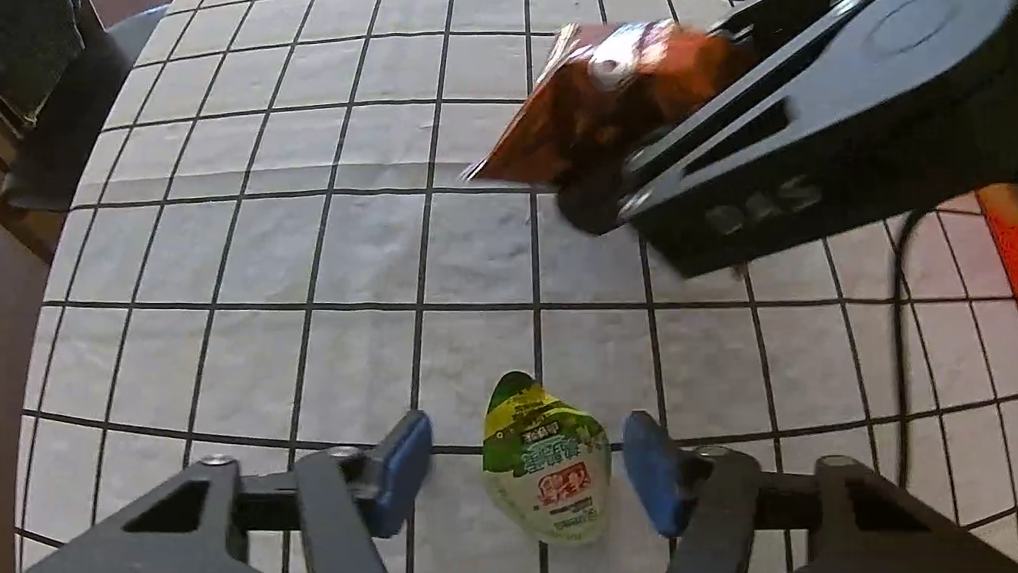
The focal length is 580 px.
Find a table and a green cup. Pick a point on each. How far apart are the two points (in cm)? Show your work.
Table: at (396, 30), depth ≈ 25.5 cm
Green cup: at (546, 467), depth ≈ 13.7 cm
Offset across the image ≈ 18.3 cm
Depth offset = 25.5 − 13.7 = 11.8 cm
Total distance = √(offset across the image² + depth offset²) = √(18.3² + 11.8²) = 21.8 cm
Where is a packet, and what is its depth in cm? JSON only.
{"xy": [611, 107], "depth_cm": 14.7}
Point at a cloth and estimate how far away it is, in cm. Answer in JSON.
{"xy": [350, 237], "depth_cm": 20.1}
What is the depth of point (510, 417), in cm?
14.3
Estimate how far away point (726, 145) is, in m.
0.096
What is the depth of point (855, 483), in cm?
8.2
